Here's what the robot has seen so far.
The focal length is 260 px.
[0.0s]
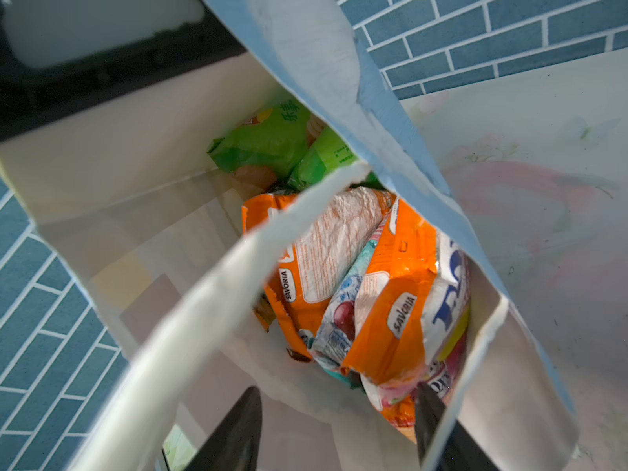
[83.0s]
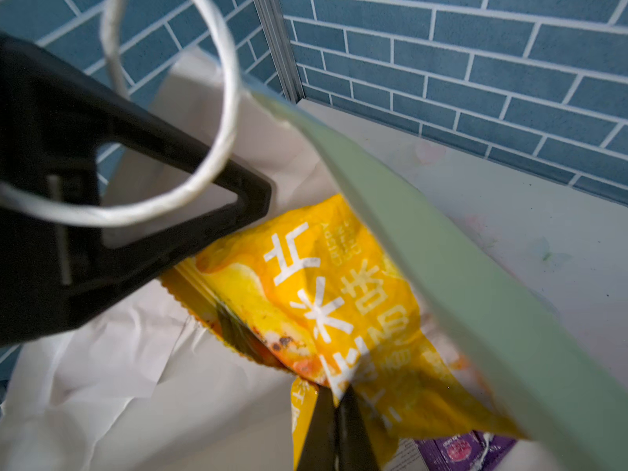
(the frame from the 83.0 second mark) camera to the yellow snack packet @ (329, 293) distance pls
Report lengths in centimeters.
around 8.5 cm
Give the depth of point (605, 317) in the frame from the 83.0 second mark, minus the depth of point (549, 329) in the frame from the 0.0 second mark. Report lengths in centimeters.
6.2 cm
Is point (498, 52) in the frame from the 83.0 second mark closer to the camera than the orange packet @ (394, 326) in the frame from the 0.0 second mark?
nope
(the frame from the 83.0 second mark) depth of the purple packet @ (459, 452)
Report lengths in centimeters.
around 24.8 cm
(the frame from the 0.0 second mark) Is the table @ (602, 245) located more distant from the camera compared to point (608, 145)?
nope
